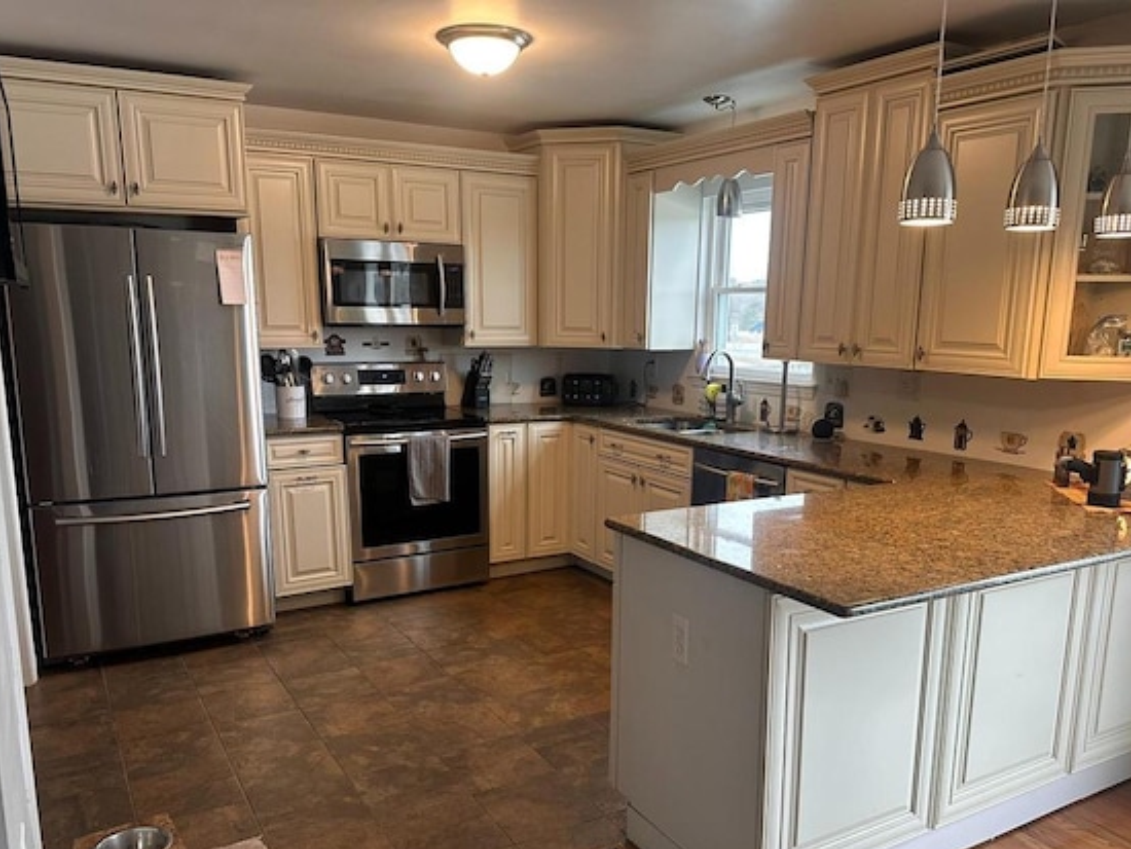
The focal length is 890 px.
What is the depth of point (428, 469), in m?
4.625
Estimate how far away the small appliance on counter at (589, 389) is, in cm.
552.7
